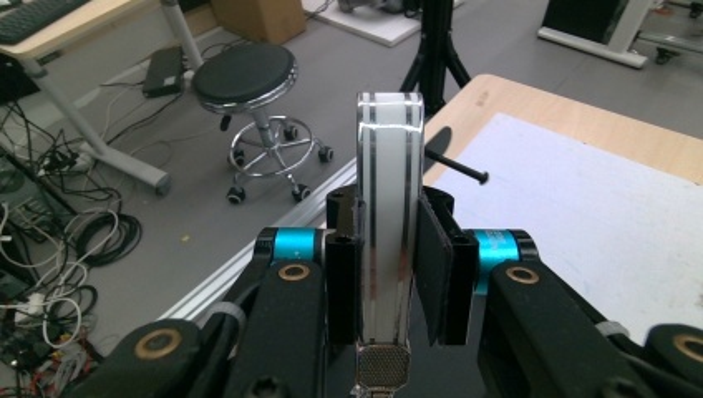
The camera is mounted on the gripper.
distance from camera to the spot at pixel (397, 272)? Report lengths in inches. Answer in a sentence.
From where the picture was taken, the spot at pixel (397, 272) is about 4 inches away.
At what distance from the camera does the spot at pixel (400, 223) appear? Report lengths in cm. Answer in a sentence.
The spot at pixel (400, 223) lies at roughly 9 centimetres from the camera.
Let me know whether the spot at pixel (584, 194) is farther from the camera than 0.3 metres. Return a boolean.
True
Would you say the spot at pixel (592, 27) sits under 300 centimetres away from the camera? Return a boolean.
True
